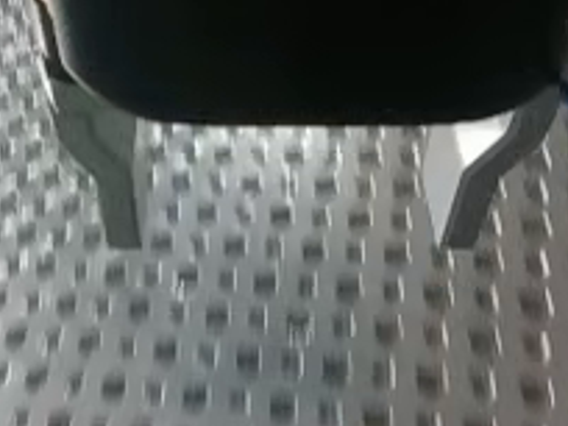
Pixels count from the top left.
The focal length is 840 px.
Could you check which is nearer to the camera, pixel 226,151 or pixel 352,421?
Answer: Pixel 352,421 is in front.
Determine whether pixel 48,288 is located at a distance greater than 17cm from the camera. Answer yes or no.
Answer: yes
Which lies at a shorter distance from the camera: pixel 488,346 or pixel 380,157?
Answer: pixel 488,346
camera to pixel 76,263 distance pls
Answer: It's roughly 31cm from the lens.
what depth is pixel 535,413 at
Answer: It's about 24cm away.
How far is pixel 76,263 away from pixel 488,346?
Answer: approx 15cm
